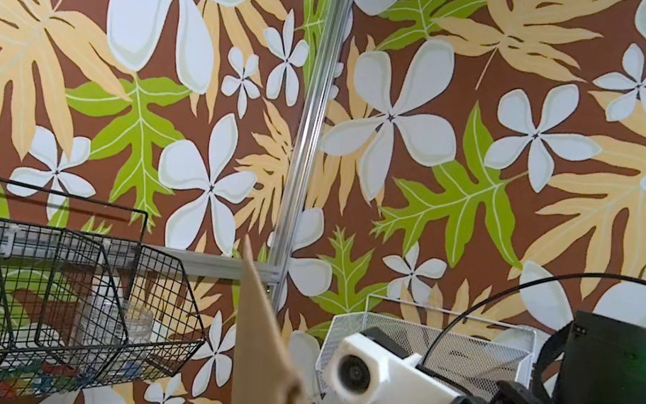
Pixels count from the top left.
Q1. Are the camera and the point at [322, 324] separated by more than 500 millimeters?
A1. yes

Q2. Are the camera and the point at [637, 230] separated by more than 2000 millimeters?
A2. no

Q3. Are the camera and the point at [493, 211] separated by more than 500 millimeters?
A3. yes

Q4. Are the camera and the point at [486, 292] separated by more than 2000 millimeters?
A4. no

